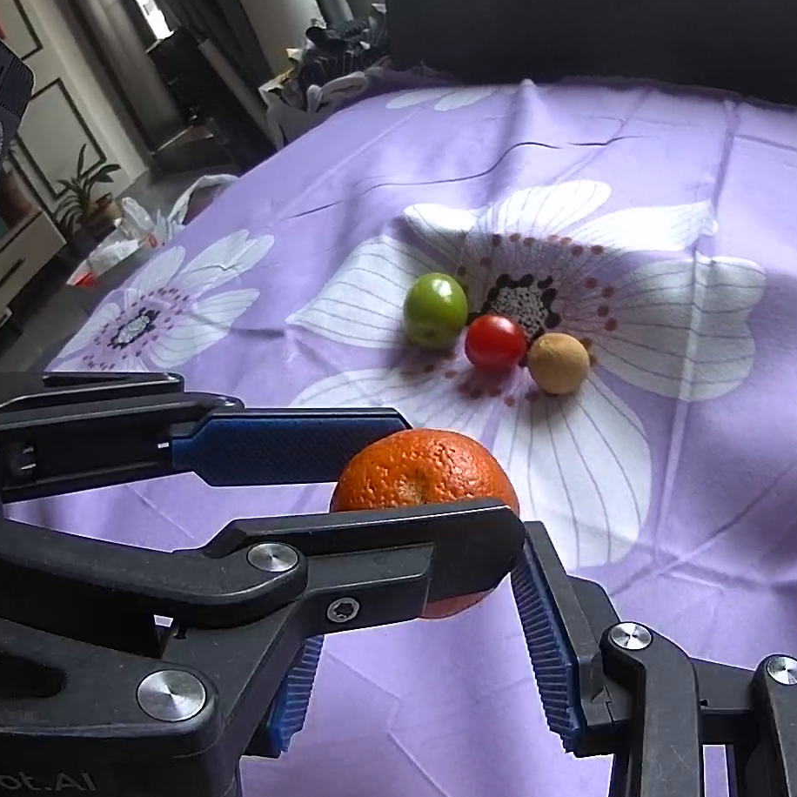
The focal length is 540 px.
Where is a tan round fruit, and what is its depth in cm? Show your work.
Location: (559, 364)
Edges: (530, 350), (584, 377)
Size in pixels = sqrt((584 - 530)^2 + (377 - 350)^2) = 60 px
Actual size ≈ 2.6 cm
Distance from the camera = focal length * actual size / size in pixels = 540 * 2.6 / 60 = 23.4 cm
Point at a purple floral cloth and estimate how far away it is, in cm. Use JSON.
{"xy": [753, 273], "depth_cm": 20.0}
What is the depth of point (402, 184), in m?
0.394
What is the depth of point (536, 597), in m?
0.090
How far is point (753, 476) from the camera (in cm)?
16.3
